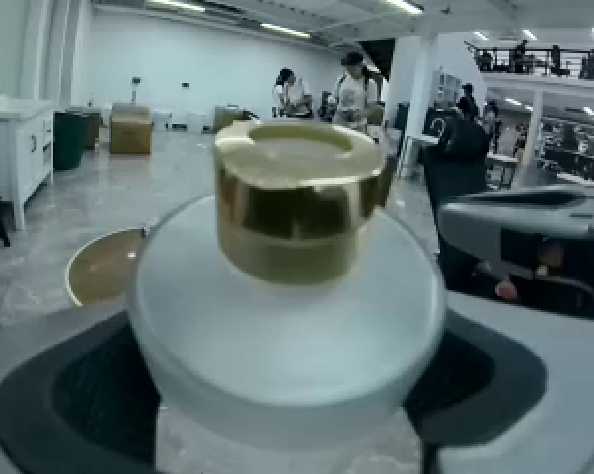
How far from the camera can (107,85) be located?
14.466 ft

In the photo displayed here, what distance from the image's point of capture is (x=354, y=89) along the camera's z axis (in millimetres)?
2660

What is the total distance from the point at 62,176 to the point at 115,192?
0.70m

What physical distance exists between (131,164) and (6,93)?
1.64 meters

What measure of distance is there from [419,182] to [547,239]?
5192mm

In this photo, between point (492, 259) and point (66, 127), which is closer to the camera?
point (492, 259)

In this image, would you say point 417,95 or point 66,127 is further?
point 417,95

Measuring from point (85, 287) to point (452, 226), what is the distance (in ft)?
3.68

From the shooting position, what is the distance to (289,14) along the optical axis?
4731 millimetres

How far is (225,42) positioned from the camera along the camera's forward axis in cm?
493.6

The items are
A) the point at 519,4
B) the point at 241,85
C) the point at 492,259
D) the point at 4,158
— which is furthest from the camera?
the point at 241,85

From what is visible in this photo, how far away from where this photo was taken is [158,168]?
3.38 meters

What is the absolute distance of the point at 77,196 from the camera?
2231 mm

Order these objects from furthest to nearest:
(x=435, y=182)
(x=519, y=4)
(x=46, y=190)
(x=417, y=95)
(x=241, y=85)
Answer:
(x=241, y=85), (x=417, y=95), (x=519, y=4), (x=46, y=190), (x=435, y=182)

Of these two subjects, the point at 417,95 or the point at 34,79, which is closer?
the point at 34,79

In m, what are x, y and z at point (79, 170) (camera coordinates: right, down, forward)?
(-2.375, -0.597, 2.757)

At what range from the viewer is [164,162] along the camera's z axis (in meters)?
3.65

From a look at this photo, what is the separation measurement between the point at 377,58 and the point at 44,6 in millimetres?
5787

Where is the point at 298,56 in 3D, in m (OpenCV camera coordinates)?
(0.081, -3.980, 5.797)

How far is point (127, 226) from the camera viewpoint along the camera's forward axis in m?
2.04

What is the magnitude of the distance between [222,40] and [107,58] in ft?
7.47

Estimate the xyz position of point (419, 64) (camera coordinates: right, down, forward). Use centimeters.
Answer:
(224.9, -293.4, 447.9)

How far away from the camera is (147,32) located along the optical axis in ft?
13.83
